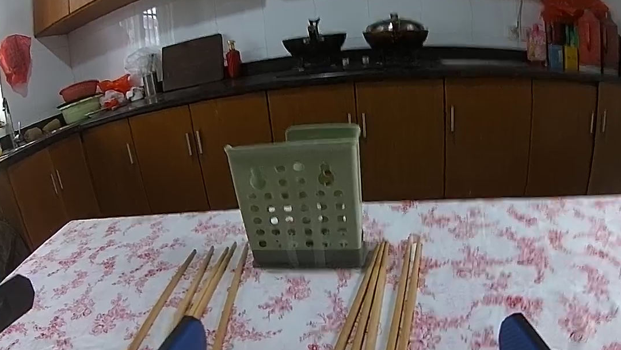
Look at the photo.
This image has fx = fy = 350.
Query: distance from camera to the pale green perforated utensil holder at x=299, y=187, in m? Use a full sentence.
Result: The depth of the pale green perforated utensil holder at x=299, y=187 is 0.348m.
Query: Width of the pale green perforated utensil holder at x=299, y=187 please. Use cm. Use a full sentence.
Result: In reality, the pale green perforated utensil holder at x=299, y=187 is 13.1cm wide.
